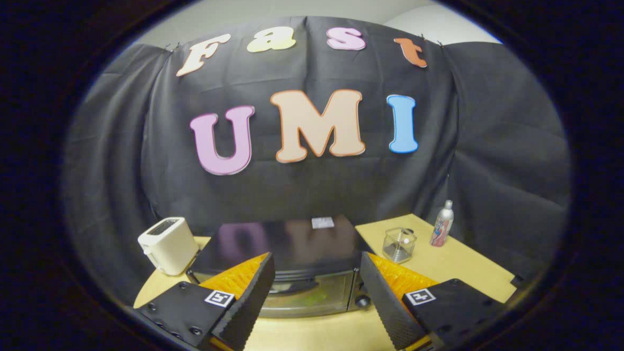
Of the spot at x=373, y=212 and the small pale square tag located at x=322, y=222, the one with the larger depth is the spot at x=373, y=212.
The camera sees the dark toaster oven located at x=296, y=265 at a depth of 9 inches.
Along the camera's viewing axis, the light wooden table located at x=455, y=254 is 15 inches out.
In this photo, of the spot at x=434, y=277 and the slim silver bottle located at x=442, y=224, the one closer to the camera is the spot at x=434, y=277.
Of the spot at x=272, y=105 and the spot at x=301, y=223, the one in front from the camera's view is the spot at x=301, y=223.
